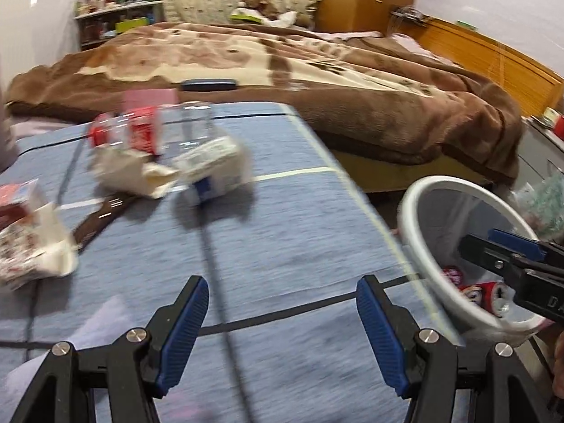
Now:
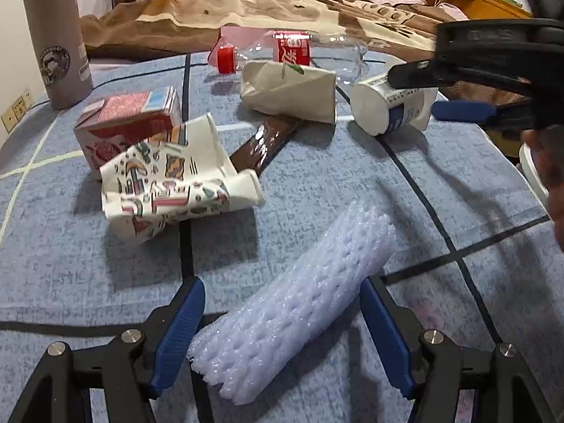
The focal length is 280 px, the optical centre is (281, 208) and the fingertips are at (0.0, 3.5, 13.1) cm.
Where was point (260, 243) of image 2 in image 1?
[70, 300]
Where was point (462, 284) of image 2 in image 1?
[218, 356]
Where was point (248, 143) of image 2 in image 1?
[89, 219]
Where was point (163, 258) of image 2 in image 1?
[23, 302]
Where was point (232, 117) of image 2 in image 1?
[90, 193]
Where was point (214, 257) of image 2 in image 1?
[48, 305]
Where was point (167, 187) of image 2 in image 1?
[23, 256]
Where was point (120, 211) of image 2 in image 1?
out of view
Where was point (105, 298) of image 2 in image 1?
out of view
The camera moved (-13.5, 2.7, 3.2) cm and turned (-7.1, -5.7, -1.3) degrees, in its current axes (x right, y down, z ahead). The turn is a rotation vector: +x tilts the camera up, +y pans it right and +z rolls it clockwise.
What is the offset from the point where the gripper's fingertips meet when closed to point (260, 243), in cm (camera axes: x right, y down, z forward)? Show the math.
In image 1: (70, 300)
Lens distortion: too large to triangulate
Depth by eye ≈ 15.2 cm
Right of the camera = (x − centre x) × depth ÷ focal length = (260 − 281) × 15.2 ÷ 280 = -1.1 cm
Down from the camera = (y − centre y) × depth ÷ focal length = (243 − 208) × 15.2 ÷ 280 = 1.9 cm
Offset = (right, down, depth) − fingertips = (-1.1, 1.9, 15.2) − (0.0, 3.5, 13.1) = (-1.1, -1.6, 2.1) cm
Between the fingers? no
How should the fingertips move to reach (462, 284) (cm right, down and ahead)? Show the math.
In image 1: (218, 356)
Lens distortion: too large to triangulate
Depth by eye ≈ 13.9 cm
Right of the camera ≈ 10.9 cm
Down from the camera ≈ 4.6 cm
Offset = (right, down, depth) − fingertips = (10.9, 4.6, 13.9) − (0.0, 3.5, 13.1) = (10.9, 1.1, 0.8) cm
Between the fingers? no
